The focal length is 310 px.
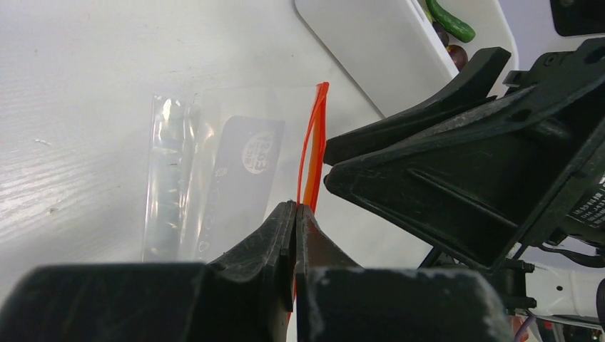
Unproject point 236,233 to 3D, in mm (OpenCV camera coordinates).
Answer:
(-70, 58, 307)

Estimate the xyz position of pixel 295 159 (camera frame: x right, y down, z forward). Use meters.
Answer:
(-0.014, -0.018, 0.371)

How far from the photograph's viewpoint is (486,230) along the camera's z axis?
5.42 inches

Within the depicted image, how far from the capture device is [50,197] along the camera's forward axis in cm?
21.6

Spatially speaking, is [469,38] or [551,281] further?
[469,38]

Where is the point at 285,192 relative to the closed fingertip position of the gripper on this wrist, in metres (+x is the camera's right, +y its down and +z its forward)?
(-0.020, 0.004, 0.206)

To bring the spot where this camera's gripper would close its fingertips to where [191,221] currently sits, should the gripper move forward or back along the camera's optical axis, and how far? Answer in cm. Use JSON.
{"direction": "forward", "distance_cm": 13.0}

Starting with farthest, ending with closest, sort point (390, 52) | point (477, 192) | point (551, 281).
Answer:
point (551, 281) → point (390, 52) → point (477, 192)

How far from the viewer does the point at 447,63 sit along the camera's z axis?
1.175 feet

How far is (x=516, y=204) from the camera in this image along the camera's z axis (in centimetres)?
13.1

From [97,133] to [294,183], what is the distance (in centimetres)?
20.0

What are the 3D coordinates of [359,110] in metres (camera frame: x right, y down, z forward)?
(0.081, -0.098, 0.474)

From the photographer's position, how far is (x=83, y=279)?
0.03 m

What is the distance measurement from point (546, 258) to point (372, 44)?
1.226 feet

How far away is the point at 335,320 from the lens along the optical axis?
0.101 ft

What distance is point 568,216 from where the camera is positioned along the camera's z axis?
5.91 inches

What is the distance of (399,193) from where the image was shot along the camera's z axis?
0.456 feet

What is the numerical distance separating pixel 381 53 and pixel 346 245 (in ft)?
0.83

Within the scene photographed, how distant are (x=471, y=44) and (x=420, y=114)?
564 millimetres

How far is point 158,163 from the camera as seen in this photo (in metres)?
0.27

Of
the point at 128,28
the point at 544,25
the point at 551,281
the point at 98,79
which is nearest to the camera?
the point at 98,79

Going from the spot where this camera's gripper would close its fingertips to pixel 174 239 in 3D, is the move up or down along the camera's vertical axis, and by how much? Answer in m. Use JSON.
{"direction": "down", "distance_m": 0.040}

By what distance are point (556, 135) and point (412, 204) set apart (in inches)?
2.42

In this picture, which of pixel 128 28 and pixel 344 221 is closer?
pixel 128 28

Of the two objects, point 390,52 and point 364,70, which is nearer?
point 390,52

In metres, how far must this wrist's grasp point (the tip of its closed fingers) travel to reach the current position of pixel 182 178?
0.17

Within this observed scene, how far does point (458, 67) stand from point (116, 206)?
618mm
